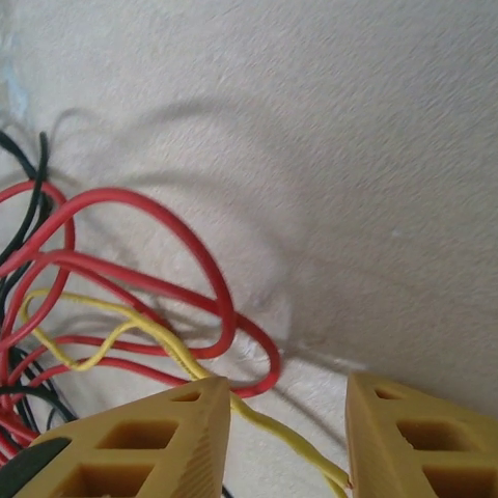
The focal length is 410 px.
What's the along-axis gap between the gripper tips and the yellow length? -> About 2.2 centimeters.
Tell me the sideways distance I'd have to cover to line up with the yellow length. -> Left: 3.2 centimeters.
